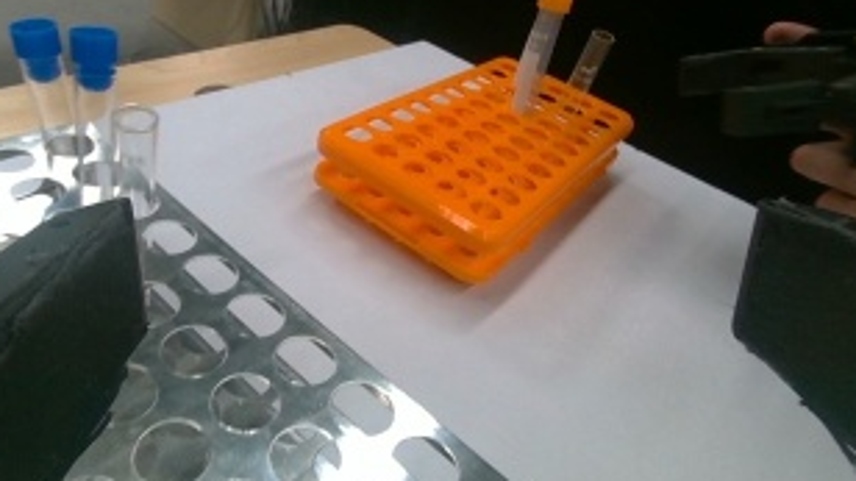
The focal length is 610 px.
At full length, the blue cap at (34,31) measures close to 2.2 centimeters.
